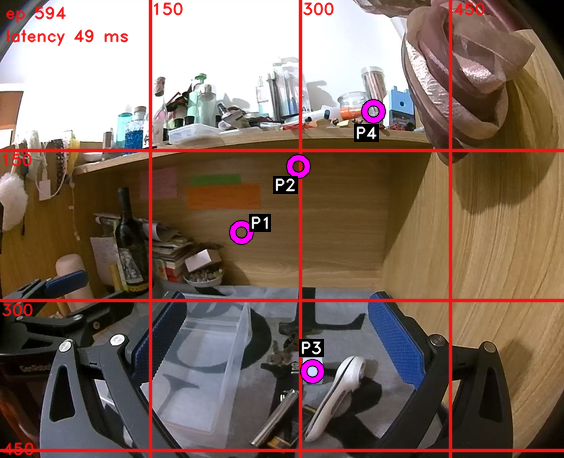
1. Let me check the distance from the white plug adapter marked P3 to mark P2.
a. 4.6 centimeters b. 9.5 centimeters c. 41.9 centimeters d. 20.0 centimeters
c. 41.9 centimeters
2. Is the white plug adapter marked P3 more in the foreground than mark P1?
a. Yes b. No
a. Yes
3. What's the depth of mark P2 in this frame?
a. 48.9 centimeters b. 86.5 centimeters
a. 48.9 centimeters
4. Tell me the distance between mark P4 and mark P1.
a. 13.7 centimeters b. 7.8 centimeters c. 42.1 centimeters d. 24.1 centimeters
c. 42.1 centimeters
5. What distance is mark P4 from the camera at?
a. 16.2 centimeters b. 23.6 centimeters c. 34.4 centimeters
c. 34.4 centimeters
